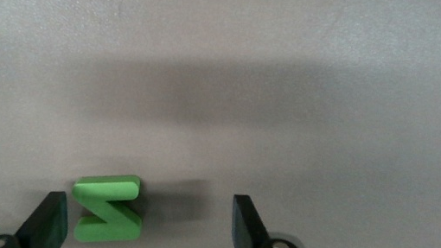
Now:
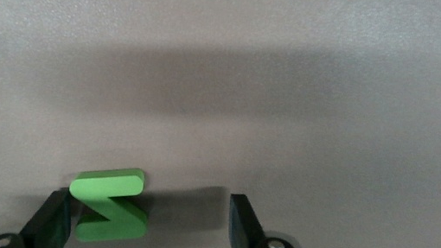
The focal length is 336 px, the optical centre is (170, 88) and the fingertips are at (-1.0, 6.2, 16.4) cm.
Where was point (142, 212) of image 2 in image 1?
[137, 216]
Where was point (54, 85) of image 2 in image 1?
[59, 96]
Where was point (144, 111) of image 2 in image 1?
[142, 123]
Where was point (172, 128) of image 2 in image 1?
[167, 139]
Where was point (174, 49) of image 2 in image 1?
[171, 66]
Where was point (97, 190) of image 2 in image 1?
[95, 194]
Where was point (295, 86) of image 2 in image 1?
[282, 103]
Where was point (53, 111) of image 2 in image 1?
[58, 120]
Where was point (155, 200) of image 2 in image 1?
[149, 205]
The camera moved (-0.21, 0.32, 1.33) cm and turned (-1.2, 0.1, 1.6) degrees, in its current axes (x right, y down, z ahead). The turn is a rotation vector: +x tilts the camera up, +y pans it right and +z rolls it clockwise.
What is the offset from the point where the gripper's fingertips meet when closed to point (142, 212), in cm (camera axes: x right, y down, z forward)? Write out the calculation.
Match in image 1: (137, 216)
Lens distortion: small
Without the rotation = (137, 216) rotated by (1.2, -0.1, -1.6) degrees = (140, 209)
Shift in y = 209 − 212 = -3 px, too small to triangulate
Depth by eye ≈ 15.3 cm
Right of the camera = (x − centre x) × depth / focal length = (142 − 170) × 15.3 / 336 = -1.3 cm
Down from the camera = (y − centre y) × depth / focal length = (212 − 88) × 15.3 / 336 = 5.6 cm
Offset = (right, down, depth) − fingertips = (-1.3, 5.6, 15.3) − (-1.0, 6.2, 16.4) = (-0.3, -0.6, -1.1) cm
Between the fingers? yes
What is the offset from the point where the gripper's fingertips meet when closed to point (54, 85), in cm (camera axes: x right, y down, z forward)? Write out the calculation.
Match in image 1: (59, 96)
Lens distortion: small
Without the rotation = (59, 96) rotated by (1.2, -0.1, -1.6) degrees = (59, 92)
Shift in y = 92 − 85 = 7 px, too small to triangulate
Depth by eye ≈ 14.5 cm
Right of the camera = (x − centre x) × depth / focal length = (54 − 170) × 14.5 / 336 = -5.0 cm
Down from the camera = (y − centre y) × depth / focal length = (85 − 88) × 14.5 / 336 = -0.1 cm
Offset = (right, down, depth) − fingertips = (-5.0, -0.1, 14.5) − (-1.0, 6.2, 16.4) = (-4.0, -6.3, -1.9) cm
Between the fingers? no
